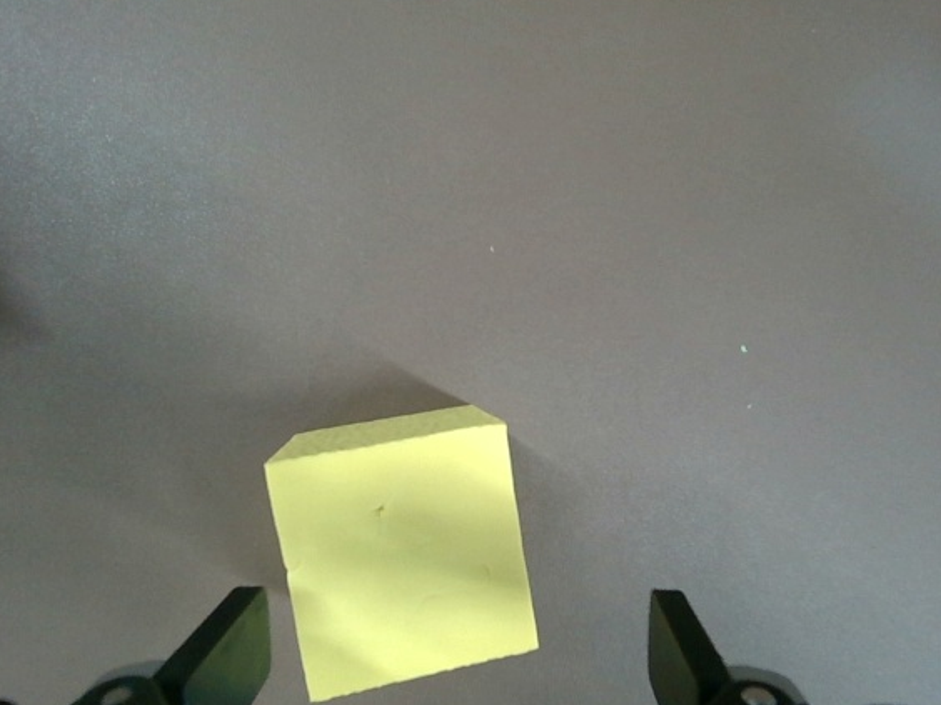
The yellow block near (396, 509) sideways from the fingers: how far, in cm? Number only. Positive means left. 1.5
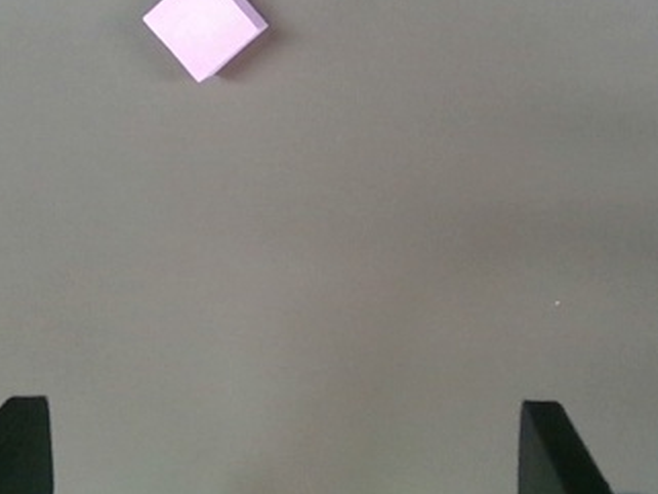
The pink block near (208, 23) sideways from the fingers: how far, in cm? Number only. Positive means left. 8.1
